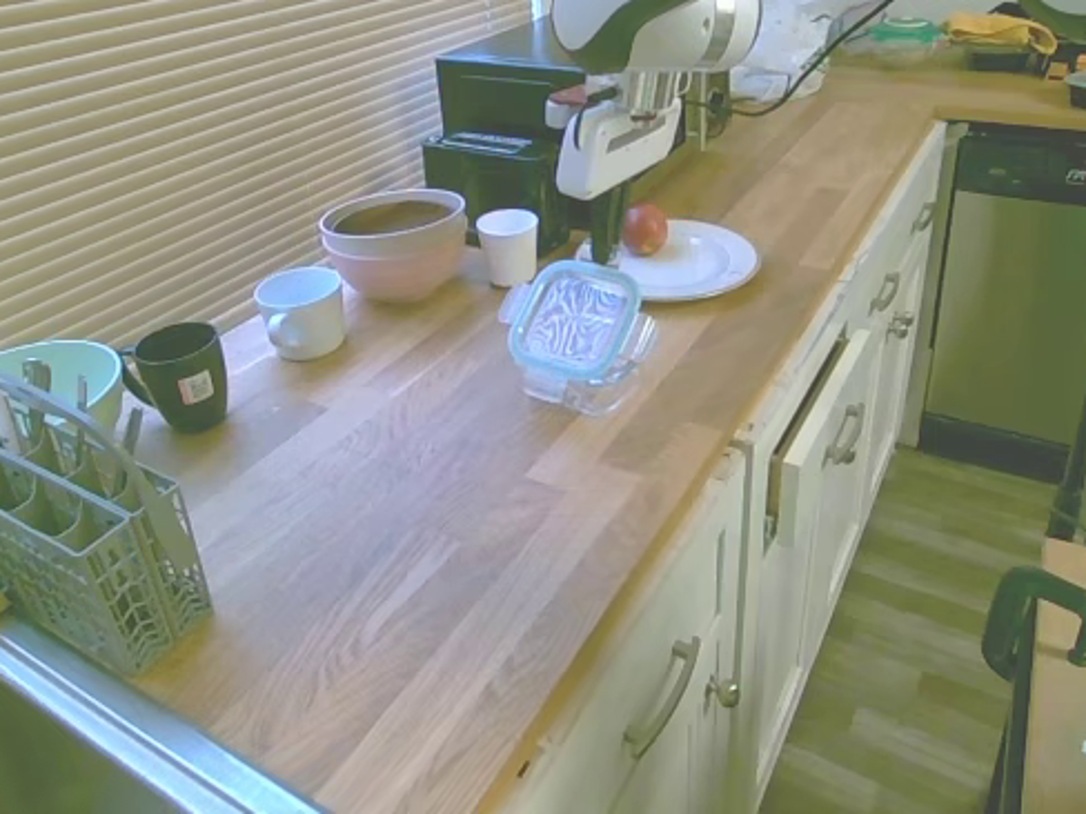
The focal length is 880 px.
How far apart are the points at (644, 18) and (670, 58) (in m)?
0.08
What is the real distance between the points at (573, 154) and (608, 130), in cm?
4.0
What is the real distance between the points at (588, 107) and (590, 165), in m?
0.05
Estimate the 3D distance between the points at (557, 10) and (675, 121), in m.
0.27
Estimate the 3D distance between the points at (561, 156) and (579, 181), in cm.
2.8
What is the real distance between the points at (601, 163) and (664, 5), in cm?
21.8
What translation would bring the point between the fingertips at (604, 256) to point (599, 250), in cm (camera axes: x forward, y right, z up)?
-1.2, -0.5, 0.7
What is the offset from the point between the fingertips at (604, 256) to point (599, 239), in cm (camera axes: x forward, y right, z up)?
-1.9, -0.6, 1.8
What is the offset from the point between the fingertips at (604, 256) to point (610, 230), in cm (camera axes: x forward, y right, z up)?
-3.3, 0.5, 2.7
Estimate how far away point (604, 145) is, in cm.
81.2
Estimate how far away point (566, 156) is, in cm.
81.0
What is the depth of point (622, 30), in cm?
66.1
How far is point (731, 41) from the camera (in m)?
0.72
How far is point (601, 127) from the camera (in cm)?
79.8
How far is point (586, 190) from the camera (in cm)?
81.2
